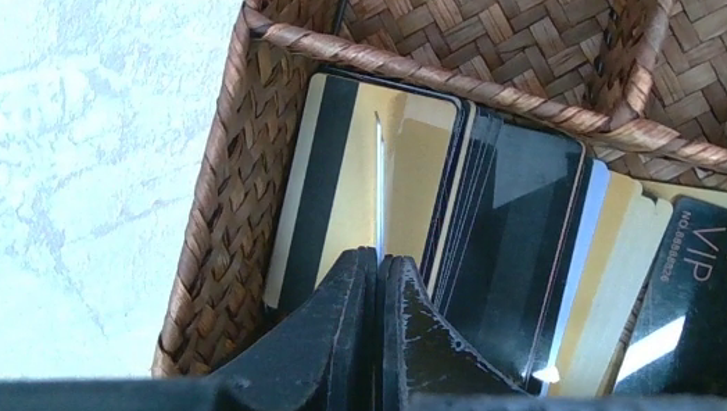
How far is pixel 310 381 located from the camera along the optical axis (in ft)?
0.25

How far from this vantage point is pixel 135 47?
0.24m

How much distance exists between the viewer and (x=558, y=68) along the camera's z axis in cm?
20.0

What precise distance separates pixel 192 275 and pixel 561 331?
4.60 inches

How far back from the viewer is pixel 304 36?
141 mm

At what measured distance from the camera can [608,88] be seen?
161 mm

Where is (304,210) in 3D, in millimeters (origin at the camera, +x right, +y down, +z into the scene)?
(-20, 1, 212)

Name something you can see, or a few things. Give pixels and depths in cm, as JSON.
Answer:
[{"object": "credit cards", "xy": [509, 232], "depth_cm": 19.1}]

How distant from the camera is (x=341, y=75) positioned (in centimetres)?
20.6

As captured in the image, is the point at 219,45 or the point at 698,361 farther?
the point at 219,45

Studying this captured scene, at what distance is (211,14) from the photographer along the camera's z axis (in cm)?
22.8

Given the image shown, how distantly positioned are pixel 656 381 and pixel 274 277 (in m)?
0.14

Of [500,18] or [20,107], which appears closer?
[500,18]

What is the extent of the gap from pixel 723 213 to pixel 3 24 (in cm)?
28.2

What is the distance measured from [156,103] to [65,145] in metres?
0.04

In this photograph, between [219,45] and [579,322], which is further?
[219,45]

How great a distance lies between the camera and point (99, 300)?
0.833 ft

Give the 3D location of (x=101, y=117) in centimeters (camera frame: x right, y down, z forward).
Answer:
(-10.3, -3.5, 24.3)
